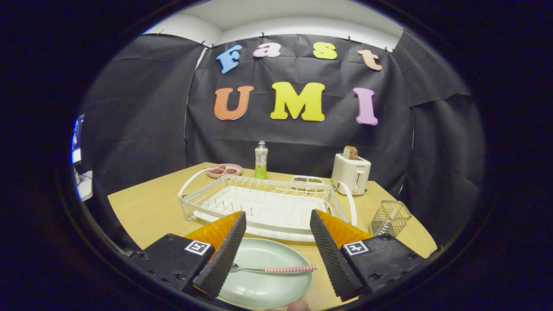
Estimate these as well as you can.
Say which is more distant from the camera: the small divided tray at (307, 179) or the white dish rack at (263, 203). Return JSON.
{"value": "small divided tray"}
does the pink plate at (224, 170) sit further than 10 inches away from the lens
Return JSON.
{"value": true}
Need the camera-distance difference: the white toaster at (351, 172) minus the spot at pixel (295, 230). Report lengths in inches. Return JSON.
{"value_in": 11.3}
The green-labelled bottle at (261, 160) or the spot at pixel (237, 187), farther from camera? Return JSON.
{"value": "green-labelled bottle at (261, 160)"}
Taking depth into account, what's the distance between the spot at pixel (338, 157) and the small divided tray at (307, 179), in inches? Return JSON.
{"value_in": 8.3}
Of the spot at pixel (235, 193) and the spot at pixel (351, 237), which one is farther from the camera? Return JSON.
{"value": "spot at pixel (235, 193)"}
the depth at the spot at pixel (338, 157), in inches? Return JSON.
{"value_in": 25.4}
